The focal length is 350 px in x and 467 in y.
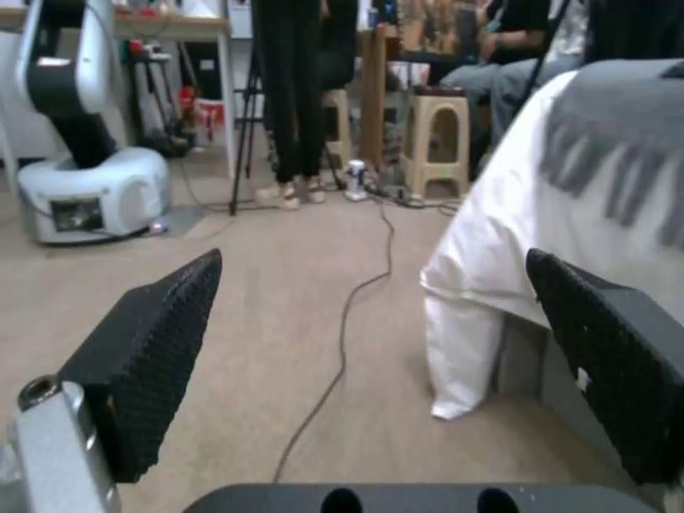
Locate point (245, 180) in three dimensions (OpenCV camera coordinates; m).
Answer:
(-0.612, -0.353, 2.188)

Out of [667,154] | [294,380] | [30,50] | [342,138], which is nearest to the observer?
[667,154]

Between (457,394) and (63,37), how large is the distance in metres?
1.74

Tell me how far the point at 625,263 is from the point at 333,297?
79.7 cm

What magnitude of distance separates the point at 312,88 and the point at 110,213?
101.7 cm

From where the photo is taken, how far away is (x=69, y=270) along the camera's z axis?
49.25 inches

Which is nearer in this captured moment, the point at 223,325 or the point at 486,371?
the point at 486,371

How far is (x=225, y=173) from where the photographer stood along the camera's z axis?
231.3 centimetres

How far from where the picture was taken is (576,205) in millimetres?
551

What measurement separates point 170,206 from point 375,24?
1651mm

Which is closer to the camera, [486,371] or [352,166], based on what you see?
[486,371]

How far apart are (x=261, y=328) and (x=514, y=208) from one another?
70.5cm

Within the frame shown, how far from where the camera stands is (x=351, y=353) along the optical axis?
92.6 centimetres

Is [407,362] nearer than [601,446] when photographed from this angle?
No

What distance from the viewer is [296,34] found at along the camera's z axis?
166.9 cm

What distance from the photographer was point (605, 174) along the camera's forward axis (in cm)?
50.8

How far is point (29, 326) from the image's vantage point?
38.71 inches

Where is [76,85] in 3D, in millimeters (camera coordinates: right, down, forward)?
(-977, -469, 1262)

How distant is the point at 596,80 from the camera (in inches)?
21.58

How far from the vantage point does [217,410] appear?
771mm

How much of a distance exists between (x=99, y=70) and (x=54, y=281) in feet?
2.09

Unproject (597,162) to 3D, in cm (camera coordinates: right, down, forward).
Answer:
(38.7, -10.5, 51.9)

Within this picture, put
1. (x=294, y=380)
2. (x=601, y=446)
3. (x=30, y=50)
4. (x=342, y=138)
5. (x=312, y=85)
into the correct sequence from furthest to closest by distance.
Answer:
(x=342, y=138), (x=312, y=85), (x=30, y=50), (x=294, y=380), (x=601, y=446)
